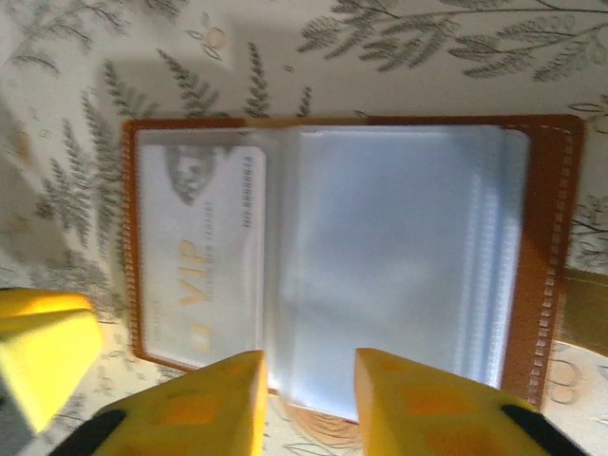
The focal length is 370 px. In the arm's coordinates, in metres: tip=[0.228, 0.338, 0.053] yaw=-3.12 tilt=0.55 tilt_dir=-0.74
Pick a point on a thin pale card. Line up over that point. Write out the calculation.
Thin pale card: at (201, 192)
Where the gripper would land: (348, 330)
Error right in the picture ~ -0.059 m
Error up in the picture ~ 0.047 m
Picture right, in the arm's axes = (cos(yaw), sin(yaw)) = (cos(-3.12), sin(-3.12)) = (-1.000, -0.022)
Picture up, in the arm's axes = (-sin(yaw), cos(yaw)) = (0.022, -1.000)
Move = error right * picture right + error up * picture up = -0.059 * (-1.000, -0.022) + 0.047 * (0.022, -1.000) = (0.060, -0.046) m
New position = tip + move = (0.228, 0.338) + (0.060, -0.046) = (0.288, 0.292) m
Distance to move = sqrt(0.060**2 + (-0.046)**2) = 0.076 m
Lined up before moving (within 0.02 m)? 0.076 >= 0.02, so no
